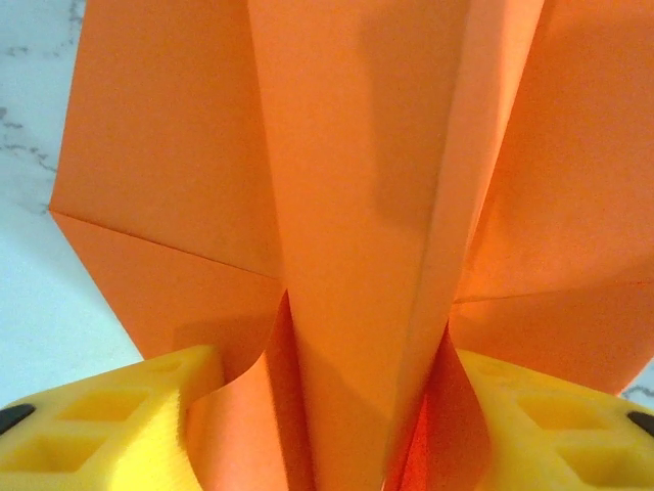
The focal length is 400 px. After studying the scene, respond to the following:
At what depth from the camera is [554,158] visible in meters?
0.082

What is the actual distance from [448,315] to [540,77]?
0.053 metres

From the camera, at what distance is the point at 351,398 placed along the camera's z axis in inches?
3.36

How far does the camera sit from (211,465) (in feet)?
0.266

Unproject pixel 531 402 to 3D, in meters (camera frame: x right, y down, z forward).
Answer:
(0.036, 0.027, 0.069)

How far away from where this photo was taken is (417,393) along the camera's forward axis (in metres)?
0.088

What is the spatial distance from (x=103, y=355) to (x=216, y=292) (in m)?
0.031

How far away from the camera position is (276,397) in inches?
3.42

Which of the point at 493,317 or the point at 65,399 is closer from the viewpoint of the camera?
the point at 65,399

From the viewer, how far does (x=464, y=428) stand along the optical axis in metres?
0.076

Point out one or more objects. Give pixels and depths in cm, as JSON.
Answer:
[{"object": "bright-orange paper plane", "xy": [358, 206], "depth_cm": 7.1}]

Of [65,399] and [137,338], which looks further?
[137,338]

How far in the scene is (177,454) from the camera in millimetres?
69

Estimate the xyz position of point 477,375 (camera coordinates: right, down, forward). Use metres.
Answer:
(0.029, 0.025, 0.075)

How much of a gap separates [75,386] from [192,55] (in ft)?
0.225

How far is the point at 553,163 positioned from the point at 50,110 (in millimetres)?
110

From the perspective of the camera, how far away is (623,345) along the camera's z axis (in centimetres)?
8.6
